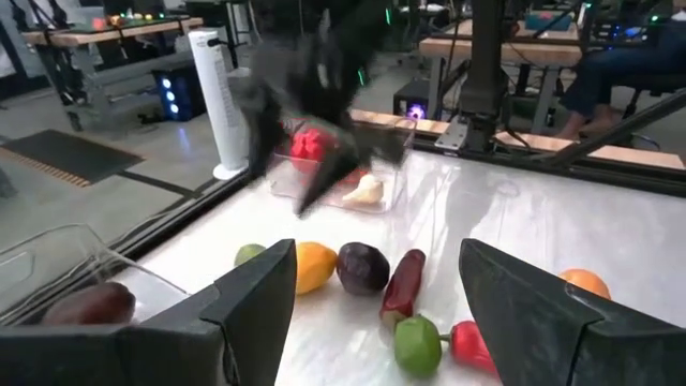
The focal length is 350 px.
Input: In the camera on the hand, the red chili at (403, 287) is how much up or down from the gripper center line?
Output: Nudge it 6.8 in down.
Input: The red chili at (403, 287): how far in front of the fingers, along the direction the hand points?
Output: Roughly 9.1 in.
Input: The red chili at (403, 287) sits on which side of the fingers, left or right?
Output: Should be right.
